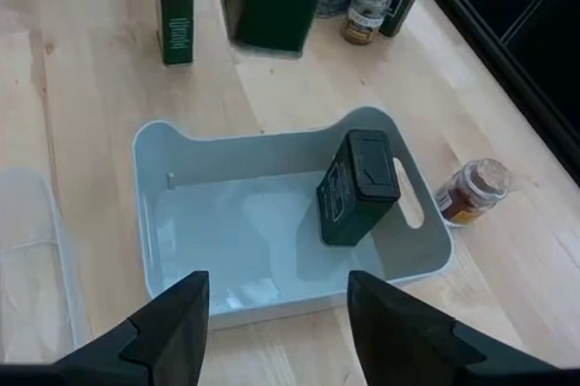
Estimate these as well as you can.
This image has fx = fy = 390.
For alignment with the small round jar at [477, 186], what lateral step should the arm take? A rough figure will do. right: 18 cm
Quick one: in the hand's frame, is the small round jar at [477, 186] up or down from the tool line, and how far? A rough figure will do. down: 3 cm
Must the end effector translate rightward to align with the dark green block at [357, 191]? yep
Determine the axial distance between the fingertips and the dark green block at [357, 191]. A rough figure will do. 15 cm
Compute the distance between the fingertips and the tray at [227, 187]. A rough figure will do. 24 cm
